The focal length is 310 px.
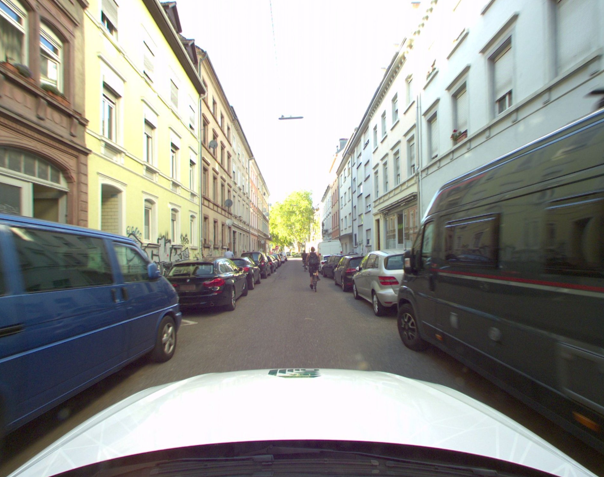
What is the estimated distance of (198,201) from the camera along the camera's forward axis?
63.8 feet

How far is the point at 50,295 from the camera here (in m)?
2.44

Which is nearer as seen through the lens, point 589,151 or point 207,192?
point 589,151

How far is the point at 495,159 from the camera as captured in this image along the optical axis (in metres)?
2.95

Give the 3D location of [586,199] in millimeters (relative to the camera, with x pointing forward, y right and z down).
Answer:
(1957, 1705, -227)

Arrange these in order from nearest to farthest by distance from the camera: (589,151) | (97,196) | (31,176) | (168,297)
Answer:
(589,151), (168,297), (31,176), (97,196)

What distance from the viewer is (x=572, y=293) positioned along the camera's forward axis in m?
2.01

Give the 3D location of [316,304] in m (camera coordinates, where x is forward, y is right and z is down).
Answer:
(9.07, 0.41, 1.93)

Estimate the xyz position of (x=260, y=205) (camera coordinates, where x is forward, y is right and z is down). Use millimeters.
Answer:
(55152, -7410, -5686)

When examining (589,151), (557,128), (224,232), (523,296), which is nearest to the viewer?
(589,151)

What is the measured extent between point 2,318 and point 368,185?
2462cm

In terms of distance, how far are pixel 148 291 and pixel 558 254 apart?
421 cm

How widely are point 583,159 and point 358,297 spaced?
868 centimetres

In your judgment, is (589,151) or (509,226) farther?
(509,226)

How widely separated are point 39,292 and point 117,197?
9.71 meters

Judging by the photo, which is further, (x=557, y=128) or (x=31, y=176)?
(x=31, y=176)

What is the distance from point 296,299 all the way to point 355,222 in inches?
845

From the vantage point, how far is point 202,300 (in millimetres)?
7558

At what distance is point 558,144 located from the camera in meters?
2.20

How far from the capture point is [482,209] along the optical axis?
3001mm

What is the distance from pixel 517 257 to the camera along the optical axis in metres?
2.49

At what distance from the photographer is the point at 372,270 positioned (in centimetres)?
791

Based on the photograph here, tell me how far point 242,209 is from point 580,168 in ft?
114
